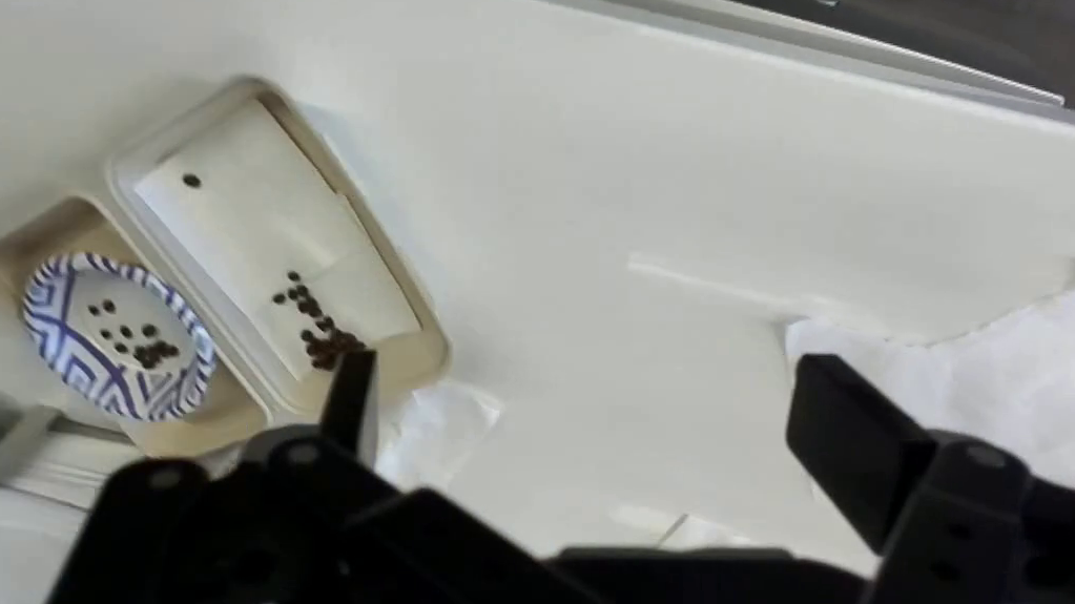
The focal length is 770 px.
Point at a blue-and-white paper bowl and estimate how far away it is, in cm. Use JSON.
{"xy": [85, 350], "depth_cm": 56.4}
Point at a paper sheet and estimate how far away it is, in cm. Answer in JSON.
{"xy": [253, 195], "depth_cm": 52.1}
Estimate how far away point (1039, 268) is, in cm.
46.9
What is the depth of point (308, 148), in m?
0.497
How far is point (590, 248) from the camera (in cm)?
51.4
